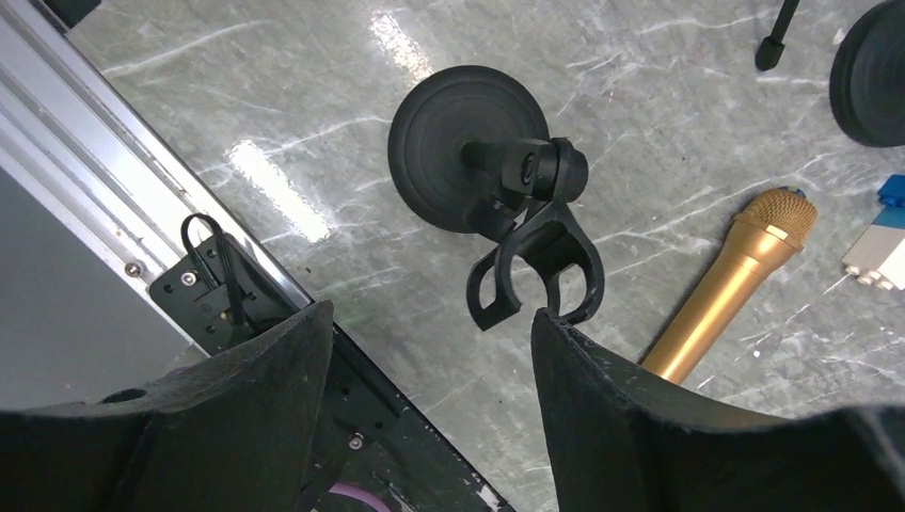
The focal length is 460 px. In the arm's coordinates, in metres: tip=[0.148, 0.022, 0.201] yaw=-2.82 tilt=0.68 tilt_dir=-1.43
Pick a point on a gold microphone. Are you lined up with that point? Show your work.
Gold microphone: at (771, 228)
Going straight down, the gripper lands at: (405, 224)
Gap right in the image ≈ 0.260 m
Gap up in the image ≈ 0.002 m
Image right, in the arm's axes = (cos(yaw), sin(yaw)) = (cos(-2.82), sin(-2.82)) = (-0.949, -0.316)
Image up, in the arm's axes = (-sin(yaw), cos(yaw)) = (0.316, -0.949)
Move = gap right × image right + gap up × image up = 0.260 × (-0.949, -0.316) + 0.002 × (0.316, -0.949) = (-0.246, -0.084) m
Target = tip + move = (0.148, 0.022) + (-0.246, -0.084) = (-0.098, -0.062) m
Length of the move = √((-0.246)² + (-0.084)²) = 0.260 m
Lined up (within 0.02 m)? 0.260 ≥ 0.02, so no
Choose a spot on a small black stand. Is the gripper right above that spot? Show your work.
Small black stand: at (488, 133)
Going straight down, the gripper lands at: (405, 224)
Gap right in the image ≈ 0.058 m
Gap up in the image ≈ 0.066 m
Image right, in the arm's axes = (cos(yaw), sin(yaw)) = (cos(-2.82), sin(-2.82)) = (-0.949, -0.316)
Image up, in the arm's axes = (-sin(yaw), cos(yaw)) = (0.316, -0.949)
Move = gap right × image right + gap up × image up = 0.058 × (-0.949, -0.316) + 0.066 × (0.316, -0.949) = (-0.034, -0.081) m
Target = tip + move = (0.148, 0.022) + (-0.034, -0.081) = (0.114, -0.059) m
Length of the move = √((-0.034)² + (-0.081)²) = 0.088 m
Lined up (within 0.02 m)? 0.088 ≥ 0.02, so no
